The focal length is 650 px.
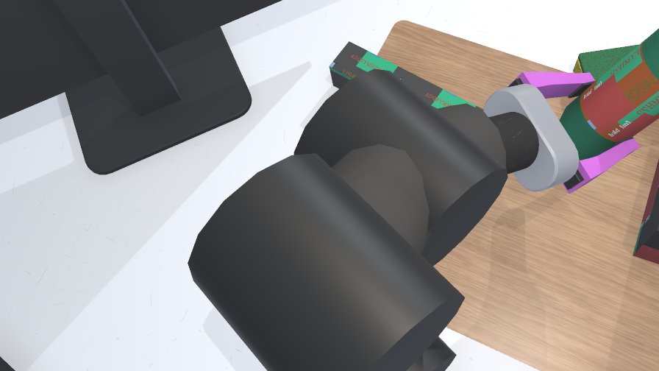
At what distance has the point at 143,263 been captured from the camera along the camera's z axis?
74.7 centimetres

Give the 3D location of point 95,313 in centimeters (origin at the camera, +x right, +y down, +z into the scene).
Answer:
(-26.1, 14.3, 72.9)

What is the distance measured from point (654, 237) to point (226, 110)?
1.633 feet

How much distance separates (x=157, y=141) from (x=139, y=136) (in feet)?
0.083

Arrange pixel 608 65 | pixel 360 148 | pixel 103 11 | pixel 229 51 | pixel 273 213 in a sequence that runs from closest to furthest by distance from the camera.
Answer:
pixel 273 213 < pixel 360 148 < pixel 103 11 < pixel 608 65 < pixel 229 51

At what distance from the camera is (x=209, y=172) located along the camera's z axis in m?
0.786

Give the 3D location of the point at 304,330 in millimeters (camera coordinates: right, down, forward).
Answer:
(-12, 70, 315)

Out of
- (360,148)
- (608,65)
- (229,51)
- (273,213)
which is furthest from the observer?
(229,51)

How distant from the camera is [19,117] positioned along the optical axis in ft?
2.802

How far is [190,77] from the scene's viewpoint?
83.5 centimetres

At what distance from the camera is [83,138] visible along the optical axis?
2.678 ft

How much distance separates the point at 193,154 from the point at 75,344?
0.255 m

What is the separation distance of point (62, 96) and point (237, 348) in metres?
0.421

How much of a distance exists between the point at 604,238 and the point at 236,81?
18.50 inches

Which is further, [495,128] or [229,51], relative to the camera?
[229,51]

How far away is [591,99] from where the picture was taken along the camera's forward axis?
0.586 metres

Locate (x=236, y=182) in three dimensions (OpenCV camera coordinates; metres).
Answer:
(-0.111, -0.004, 0.776)

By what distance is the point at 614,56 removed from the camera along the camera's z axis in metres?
0.746

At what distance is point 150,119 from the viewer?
0.816 metres

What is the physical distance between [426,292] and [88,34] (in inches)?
19.98

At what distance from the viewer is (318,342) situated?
1.021 ft

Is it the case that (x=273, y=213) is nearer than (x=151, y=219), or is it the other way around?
(x=273, y=213)

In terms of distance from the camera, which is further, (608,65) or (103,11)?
(608,65)
